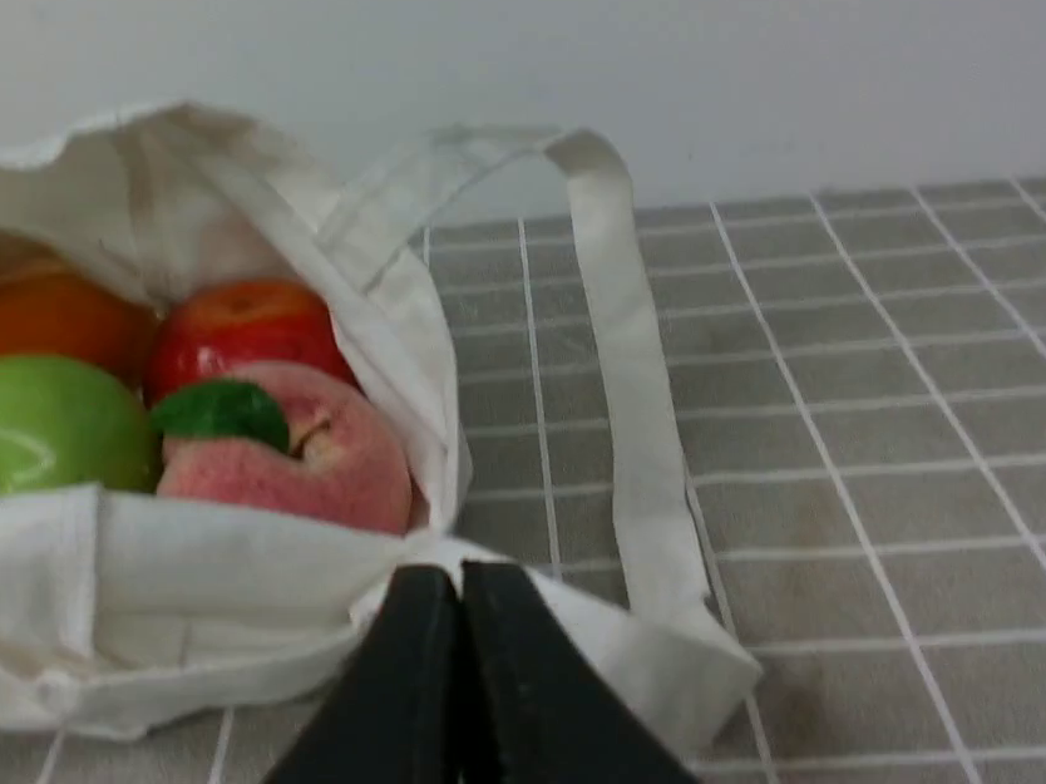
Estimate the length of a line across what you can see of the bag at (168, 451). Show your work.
True size: about 16.8 cm
Opposite edges: (158, 106), (176, 717)
Size in pixels = sqrt((176 - 158)^2 + (717 - 106)^2) = 611 px
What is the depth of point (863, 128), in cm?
52.1
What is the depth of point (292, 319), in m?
0.358
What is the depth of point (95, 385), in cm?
31.6
